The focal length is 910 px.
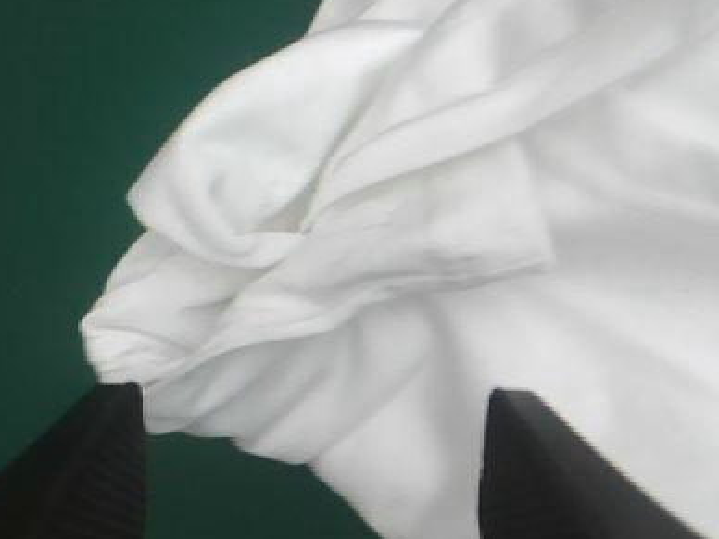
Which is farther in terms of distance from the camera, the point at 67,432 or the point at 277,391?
the point at 277,391

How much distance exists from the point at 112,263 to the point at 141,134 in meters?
0.048

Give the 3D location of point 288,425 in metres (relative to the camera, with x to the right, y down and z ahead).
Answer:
(-0.022, 0.047, 0.278)

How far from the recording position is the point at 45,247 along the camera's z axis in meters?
0.337

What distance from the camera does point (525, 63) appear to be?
0.261 metres

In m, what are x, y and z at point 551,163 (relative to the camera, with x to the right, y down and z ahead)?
(0.054, -0.030, 0.260)

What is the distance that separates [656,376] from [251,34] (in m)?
0.169

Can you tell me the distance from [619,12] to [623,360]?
93mm

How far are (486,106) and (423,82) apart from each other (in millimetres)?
21

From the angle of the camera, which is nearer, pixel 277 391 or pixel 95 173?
pixel 277 391

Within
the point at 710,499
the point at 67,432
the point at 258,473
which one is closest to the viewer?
the point at 67,432

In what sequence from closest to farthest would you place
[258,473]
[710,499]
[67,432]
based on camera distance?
[67,432] < [710,499] < [258,473]

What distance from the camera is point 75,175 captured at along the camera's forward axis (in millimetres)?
335

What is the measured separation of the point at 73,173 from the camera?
1.098ft

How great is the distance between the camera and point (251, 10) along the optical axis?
309mm

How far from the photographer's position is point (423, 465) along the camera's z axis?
26.7 cm

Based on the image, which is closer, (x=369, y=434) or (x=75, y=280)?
(x=369, y=434)

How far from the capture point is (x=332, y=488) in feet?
0.916

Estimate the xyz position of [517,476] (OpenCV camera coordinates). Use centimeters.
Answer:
(1.8, 2.3, 10.6)

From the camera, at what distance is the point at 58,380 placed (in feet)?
1.072

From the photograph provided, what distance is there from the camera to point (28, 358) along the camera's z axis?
0.333m

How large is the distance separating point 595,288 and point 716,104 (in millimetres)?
57

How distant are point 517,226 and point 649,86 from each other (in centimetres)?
5.1
